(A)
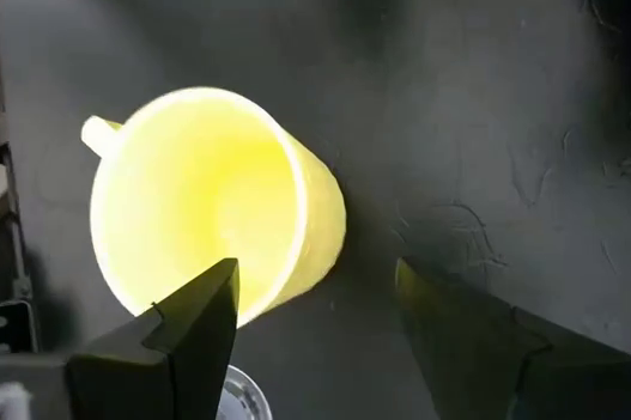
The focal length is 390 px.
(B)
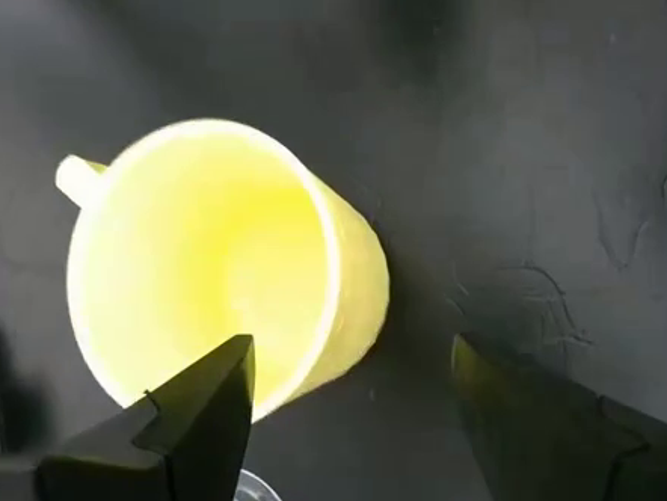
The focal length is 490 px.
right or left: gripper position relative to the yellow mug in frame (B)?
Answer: Right
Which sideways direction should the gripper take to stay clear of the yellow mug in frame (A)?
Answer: Right
